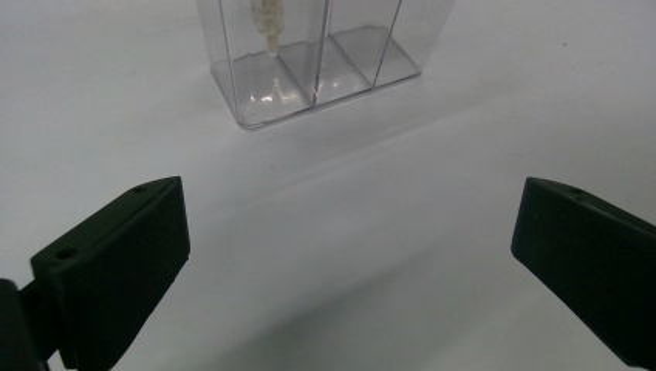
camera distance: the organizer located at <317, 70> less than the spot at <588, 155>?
yep
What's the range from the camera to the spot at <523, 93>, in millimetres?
228 millimetres
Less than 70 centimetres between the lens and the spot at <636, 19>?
yep
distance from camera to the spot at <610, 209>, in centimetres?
7.1 centimetres
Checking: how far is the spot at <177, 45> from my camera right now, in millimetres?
214 millimetres
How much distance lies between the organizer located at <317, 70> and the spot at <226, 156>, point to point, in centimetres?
6.5 centimetres
